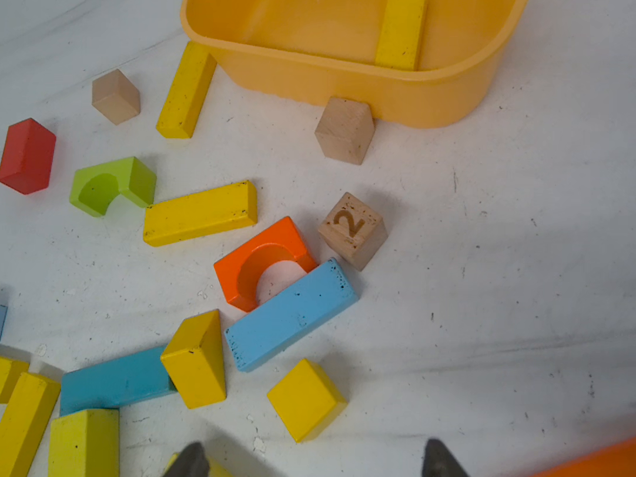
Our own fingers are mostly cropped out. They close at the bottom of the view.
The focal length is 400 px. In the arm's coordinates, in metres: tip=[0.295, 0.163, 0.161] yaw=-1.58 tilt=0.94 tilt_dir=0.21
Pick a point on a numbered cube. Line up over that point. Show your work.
Numbered cube: pixel (352, 230)
Spot straight below the gripper: (385, 450)
Error right in the picture ≈ -0.008 m
Error up in the picture ≈ 0.112 m
Picture right, in the arm's axes = (cos(yaw), sin(yaw)) = (cos(-1.58), sin(-1.58)) = (-0.009, -1.000)
Picture up, in the arm's axes = (-sin(yaw), cos(yaw)) = (1.000, -0.009)
Move = error right × picture right + error up × picture up = -0.008 × (-0.009, -1.000) + 0.112 × (1.000, -0.009) = (0.112, 0.007) m
Goal = tip + move = (0.295, 0.163) + (0.112, 0.007) = (0.407, 0.170) m
Length of the move = √(0.112² + 0.007²) = 0.112 m
Already lined up (within 0.02 m)? 0.112 ≥ 0.02, so no
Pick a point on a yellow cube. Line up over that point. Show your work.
Yellow cube: pixel (305, 397)
Spot straight below the gripper: (385, 450)
Error right in the picture ≈ -0.039 m
Error up in the picture ≈ 0.024 m
Picture right, in the arm's axes = (cos(yaw), sin(yaw)) = (cos(-1.58), sin(-1.58)) = (-0.009, -1.000)
Picture up, in the arm's axes = (-sin(yaw), cos(yaw)) = (1.000, -0.009)
Move = error right × picture right + error up × picture up = -0.039 × (-0.009, -1.000) + 0.024 × (1.000, -0.009) = (0.024, 0.039) m
Goal = tip + move = (0.295, 0.163) + (0.024, 0.039) = (0.319, 0.202) m
Length of the move = √(0.024² + 0.039²) = 0.046 m
Already lined up (within 0.02 m)? 0.046 ≥ 0.02, so no
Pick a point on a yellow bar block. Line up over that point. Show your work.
Yellow bar block: pixel (15, 443)
Spot straight below the gripper: (385, 450)
Error right in the picture ≈ -0.259 m
Error up in the picture ≈ 0.000 m
Picture right, in the arm's axes = (cos(yaw), sin(yaw)) = (cos(-1.58), sin(-1.58)) = (-0.009, -1.000)
Picture up, in the arm's axes = (-sin(yaw), cos(yaw)) = (1.000, -0.009)
Move = error right × picture right + error up × picture up = -0.259 × (-0.009, -1.000) + 0.000 × (1.000, -0.009) = (0.002, 0.259) m
Goal = tip + move = (0.295, 0.163) + (0.002, 0.259) = (0.297, 0.422) m
Length of the move = √(0.002² + 0.259²) = 0.259 m
Already lined up (within 0.02 m)? 0.259 ≥ 0.02, so no
